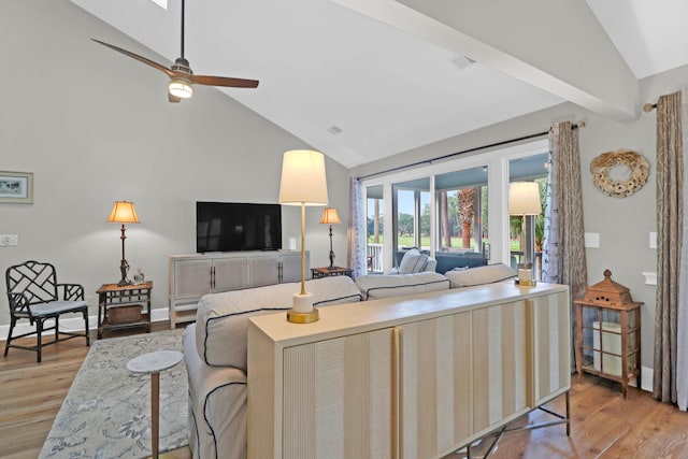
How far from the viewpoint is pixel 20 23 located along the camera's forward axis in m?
3.84

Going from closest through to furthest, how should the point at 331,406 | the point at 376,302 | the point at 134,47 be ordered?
the point at 331,406, the point at 376,302, the point at 134,47

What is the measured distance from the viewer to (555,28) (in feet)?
6.72

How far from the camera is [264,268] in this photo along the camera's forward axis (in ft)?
16.0

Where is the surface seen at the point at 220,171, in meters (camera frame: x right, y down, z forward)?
(-1.87, -0.88, 5.07)

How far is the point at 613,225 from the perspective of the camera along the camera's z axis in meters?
2.84

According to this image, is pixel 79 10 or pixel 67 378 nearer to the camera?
pixel 67 378

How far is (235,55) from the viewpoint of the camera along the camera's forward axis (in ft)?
13.3

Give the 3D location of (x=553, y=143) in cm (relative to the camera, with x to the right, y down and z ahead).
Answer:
(192, -79, 307)

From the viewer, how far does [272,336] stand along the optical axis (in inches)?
43.8

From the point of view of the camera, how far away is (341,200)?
619 cm

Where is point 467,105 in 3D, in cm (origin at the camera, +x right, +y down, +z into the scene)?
(135, -136, 366)

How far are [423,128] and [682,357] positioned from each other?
327 centimetres

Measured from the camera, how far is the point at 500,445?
6.36ft

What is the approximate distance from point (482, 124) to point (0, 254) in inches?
224

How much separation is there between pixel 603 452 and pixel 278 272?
3.98 meters

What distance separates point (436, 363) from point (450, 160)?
3.29 m

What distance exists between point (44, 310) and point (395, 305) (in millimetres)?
3611

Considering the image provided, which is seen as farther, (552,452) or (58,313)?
(58,313)

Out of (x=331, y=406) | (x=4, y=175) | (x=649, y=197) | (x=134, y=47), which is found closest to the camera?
(x=331, y=406)

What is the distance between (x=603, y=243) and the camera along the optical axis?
2898 mm

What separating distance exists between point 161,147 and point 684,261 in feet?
18.4

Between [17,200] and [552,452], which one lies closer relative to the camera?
[552,452]
